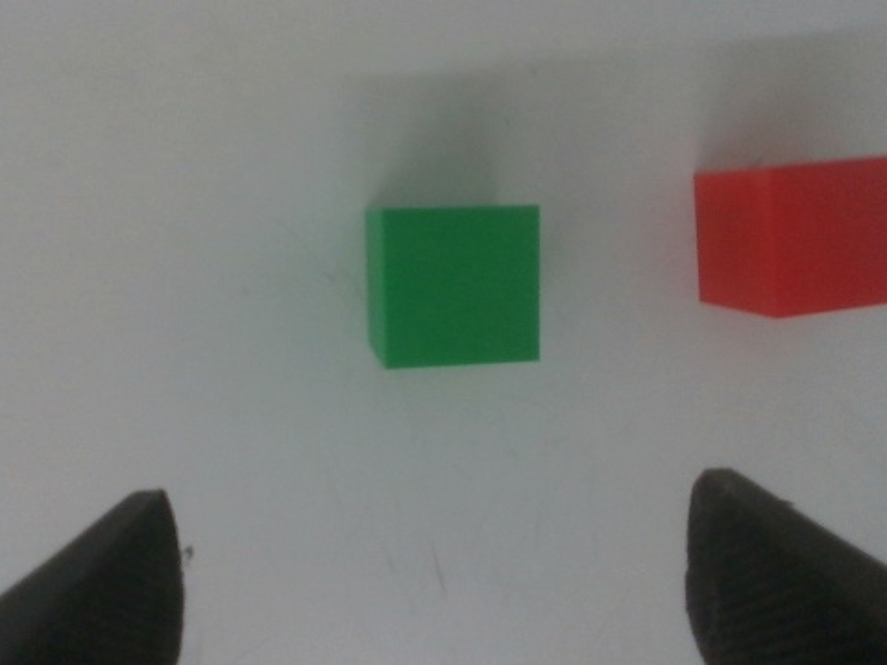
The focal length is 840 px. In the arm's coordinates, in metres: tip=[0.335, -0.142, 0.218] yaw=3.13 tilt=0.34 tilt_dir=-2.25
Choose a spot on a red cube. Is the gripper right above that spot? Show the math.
Red cube: pixel (804, 222)
Where the gripper would land: (315, 375)
Error right in the picture ≈ 0.143 m
Error up in the picture ≈ 0.049 m
Picture right, in the arm's axes = (cos(yaw), sin(yaw)) = (cos(3.13), sin(3.13)) = (-1.000, 0.012)
Picture up, in the arm's axes = (-sin(yaw), cos(yaw)) = (-0.012, -1.000)
Move = error right × picture right + error up × picture up = 0.143 × (-1.000, 0.012) + 0.049 × (-0.012, -1.000) = (-0.144, -0.047) m
New position = tip + move = (0.335, -0.142) + (-0.144, -0.047) = (0.191, -0.189) m
Length of the move = √((-0.144)² + (-0.047)²) = 0.151 m
Lined up (within 0.02 m)? 0.151 ≥ 0.02, so no
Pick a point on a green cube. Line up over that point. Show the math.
Green cube: pixel (451, 255)
Where the gripper would land: (315, 375)
Error right in the picture ≈ 0.038 m
Error up in the picture ≈ 0.041 m
Picture right, in the arm's axes = (cos(yaw), sin(yaw)) = (cos(3.13), sin(3.13)) = (-1.000, 0.012)
Picture up, in the arm's axes = (-sin(yaw), cos(yaw)) = (-0.012, -1.000)
Move = error right × picture right + error up × picture up = 0.038 × (-1.000, 0.012) + 0.041 × (-0.012, -1.000) = (-0.038, -0.041) m
New position = tip + move = (0.335, -0.142) + (-0.038, -0.041) = (0.297, -0.183) m
Length of the move = √((-0.038)² + (-0.041)²) = 0.056 m
Lined up already (within 0.02 m)? 0.056 ≥ 0.02, so no
